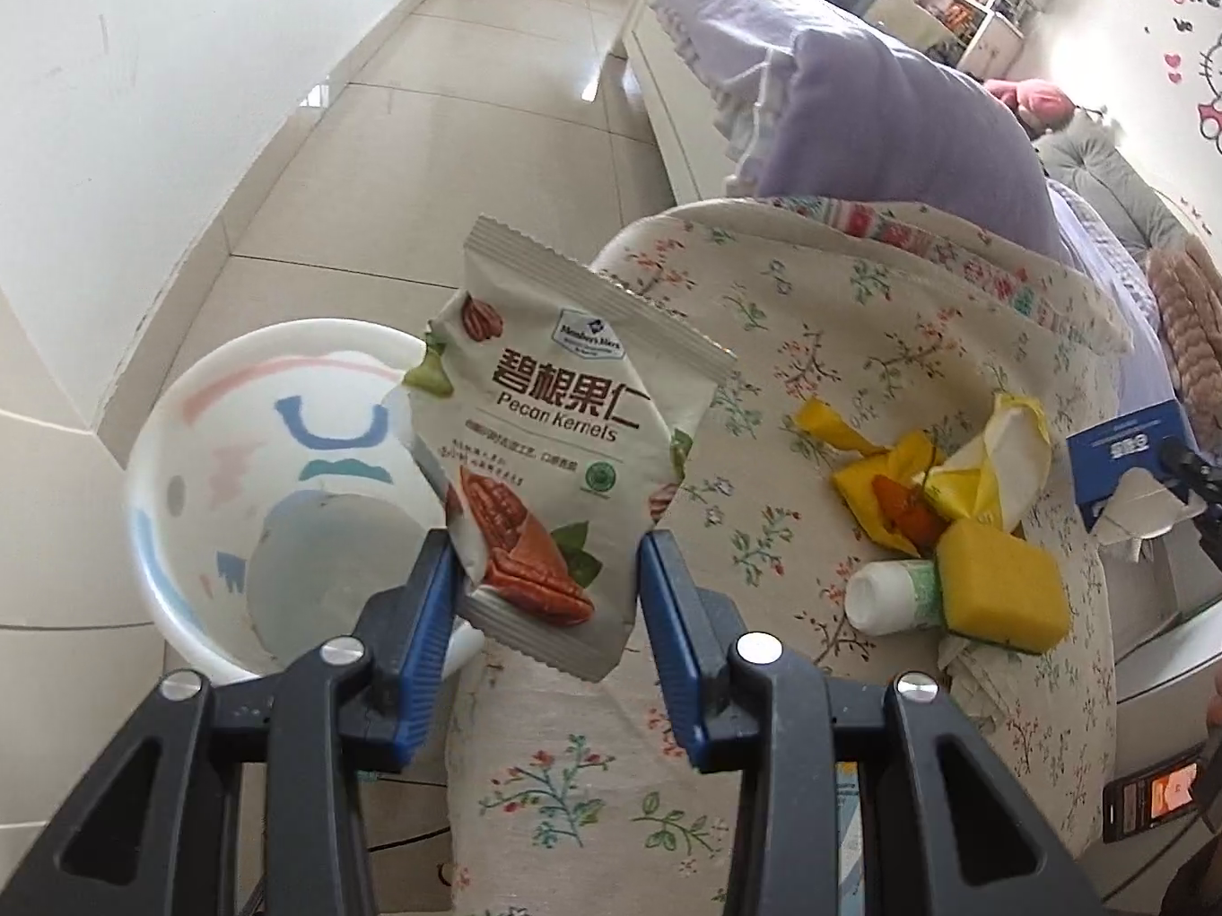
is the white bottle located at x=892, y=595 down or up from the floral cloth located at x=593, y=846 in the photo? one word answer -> up
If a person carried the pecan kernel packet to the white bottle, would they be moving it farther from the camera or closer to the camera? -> farther
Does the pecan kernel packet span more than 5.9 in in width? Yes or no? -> no
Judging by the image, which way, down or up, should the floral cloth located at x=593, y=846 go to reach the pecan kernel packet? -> up
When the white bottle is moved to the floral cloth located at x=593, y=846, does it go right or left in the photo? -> left
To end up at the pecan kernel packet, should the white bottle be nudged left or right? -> left
